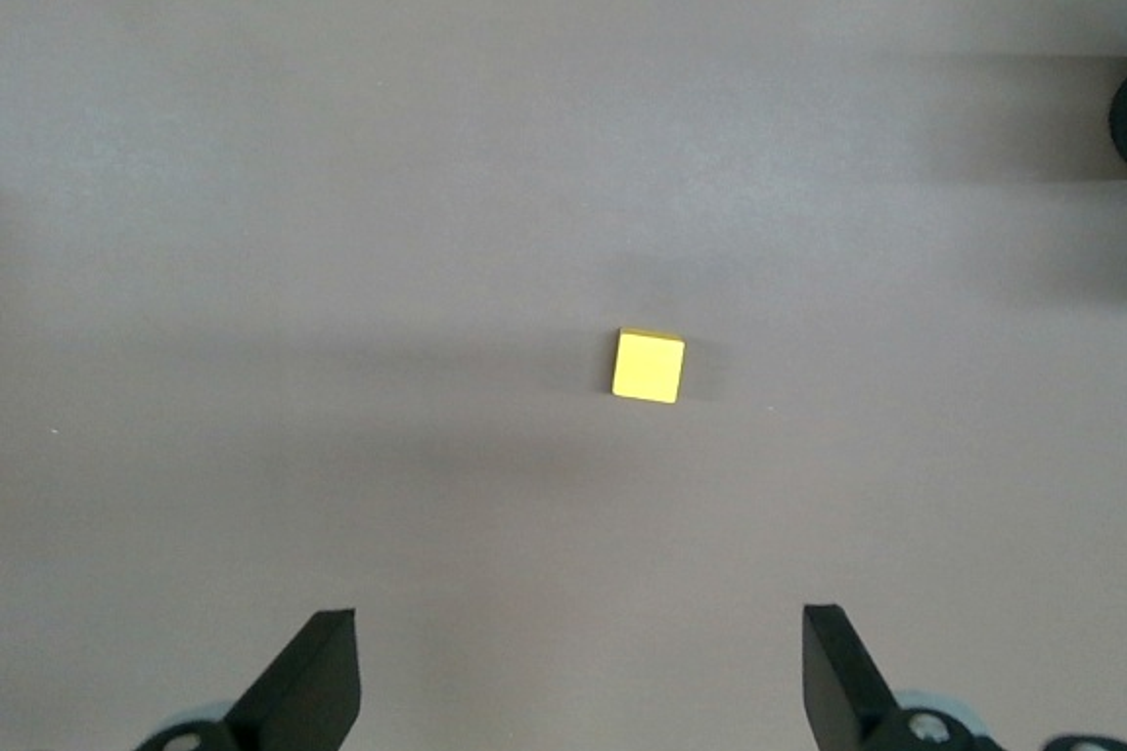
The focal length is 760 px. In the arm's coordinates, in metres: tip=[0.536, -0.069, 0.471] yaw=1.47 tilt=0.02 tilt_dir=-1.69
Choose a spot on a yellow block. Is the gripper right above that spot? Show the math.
Yellow block: at (648, 366)
Spot straight below the gripper: (624, 358)
Gap right in the picture ~ 0.019 m
Gap up in the picture ~ -0.007 m
Picture right, in the arm's axes = (cos(yaw), sin(yaw)) = (cos(1.47), sin(1.47)) = (0.101, 0.995)
Picture up, in the arm's axes = (-sin(yaw), cos(yaw)) = (-0.995, 0.101)
Move = gap right * picture right + gap up * picture up = 0.019 * (0.101, 0.995) + (-0.007) * (-0.995, 0.101) = (0.009, 0.018) m
Goal = tip + move = (0.536, -0.069) + (0.009, 0.018) = (0.545, -0.051) m
Distance to move = sqrt(0.009**2 + 0.018**2) = 0.02012 m
Lined up (within 0.02 m)? 0.02012 >= 0.02, so no
